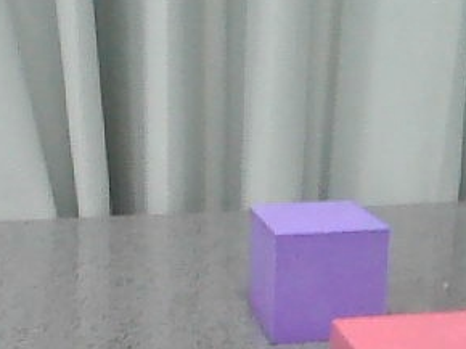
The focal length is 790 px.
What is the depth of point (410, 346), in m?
0.270
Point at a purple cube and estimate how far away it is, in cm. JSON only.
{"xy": [318, 264], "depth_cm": 40.3}
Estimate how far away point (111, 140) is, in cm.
67.1
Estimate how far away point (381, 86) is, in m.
0.675
